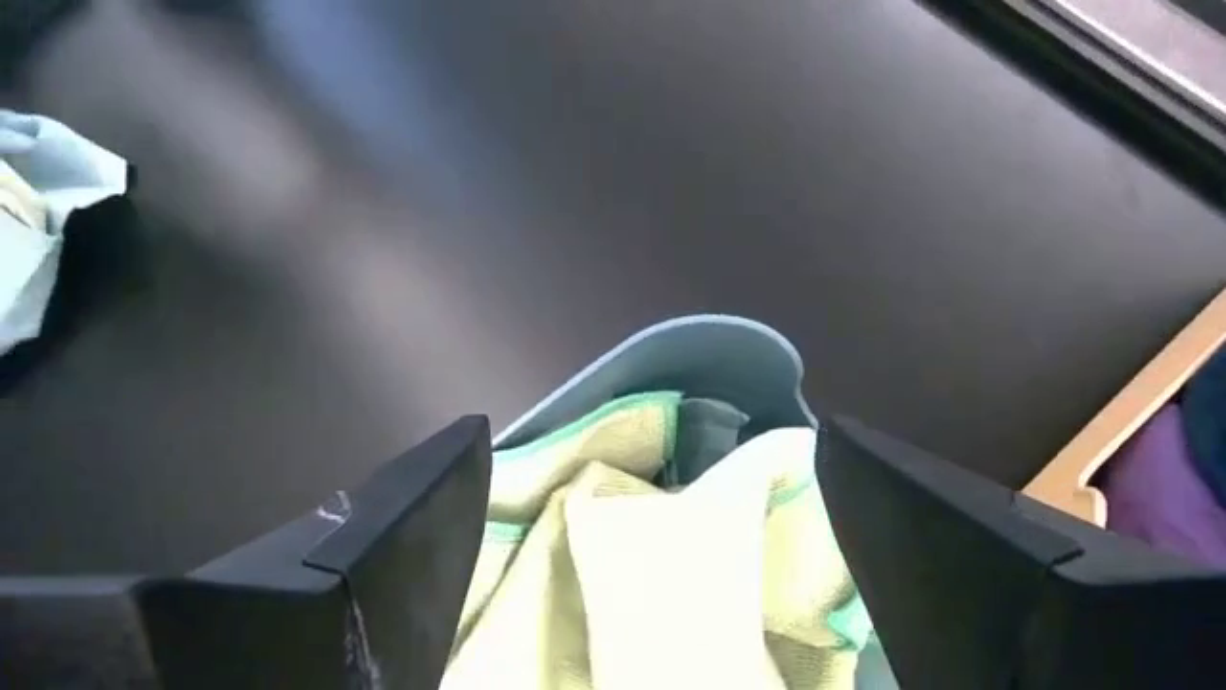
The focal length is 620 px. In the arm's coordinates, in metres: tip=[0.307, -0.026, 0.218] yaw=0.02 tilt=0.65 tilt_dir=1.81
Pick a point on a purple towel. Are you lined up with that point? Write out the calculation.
Purple towel: at (1163, 510)
Spot straight below the gripper: (704, 498)
Offset right in the image ≈ 0.162 m
Offset up in the image ≈ -0.007 m
Image right, in the arm's axes = (cos(yaw), sin(yaw)) = (cos(0.02), sin(0.02)) = (1.000, 0.020)
Image up, in the arm's axes = (-sin(yaw), cos(yaw)) = (-0.020, 1.000)
Move = offset right × image right + offset up × image up = 0.162 × (1.000, 0.020) + (-0.007) × (-0.020, 1.000) = (0.162, -0.004) m
New position = tip + move = (0.307, -0.026) + (0.162, -0.004) = (0.469, -0.030) m
Distance to move = √(0.162² + (-0.004)²) = 0.162 m
Lined up (within 0.02 m)? 0.162 ≥ 0.02, so no
